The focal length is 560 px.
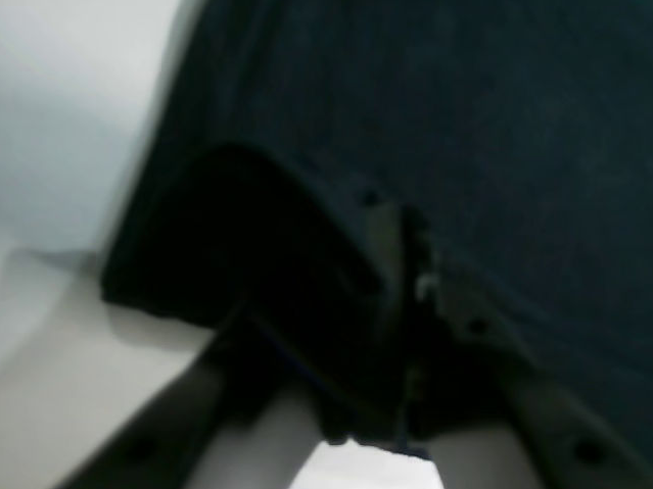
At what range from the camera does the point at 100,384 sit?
14.5cm

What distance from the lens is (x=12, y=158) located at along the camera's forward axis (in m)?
0.147

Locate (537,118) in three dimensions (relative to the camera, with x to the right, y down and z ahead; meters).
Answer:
(0.084, -0.050, 0.216)

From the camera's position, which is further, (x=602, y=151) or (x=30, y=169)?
(x=602, y=151)

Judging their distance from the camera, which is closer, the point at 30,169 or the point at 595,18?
the point at 30,169

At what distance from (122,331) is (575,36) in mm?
211

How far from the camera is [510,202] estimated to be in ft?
0.670

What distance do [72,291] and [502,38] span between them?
0.177 m

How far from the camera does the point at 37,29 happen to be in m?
0.155

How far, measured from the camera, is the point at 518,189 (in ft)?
0.680

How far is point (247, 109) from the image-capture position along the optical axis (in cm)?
17.1

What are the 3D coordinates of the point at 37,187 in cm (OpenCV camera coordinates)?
(-7.3, -1.5, 14.8)

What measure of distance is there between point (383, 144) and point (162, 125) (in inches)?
2.80

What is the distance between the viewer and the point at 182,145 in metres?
0.162

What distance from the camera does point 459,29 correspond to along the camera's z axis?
20.8cm

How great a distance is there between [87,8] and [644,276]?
226 mm

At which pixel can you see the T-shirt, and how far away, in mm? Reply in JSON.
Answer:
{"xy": [623, 131], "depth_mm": 234}

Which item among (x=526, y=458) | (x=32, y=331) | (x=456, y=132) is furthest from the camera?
(x=456, y=132)
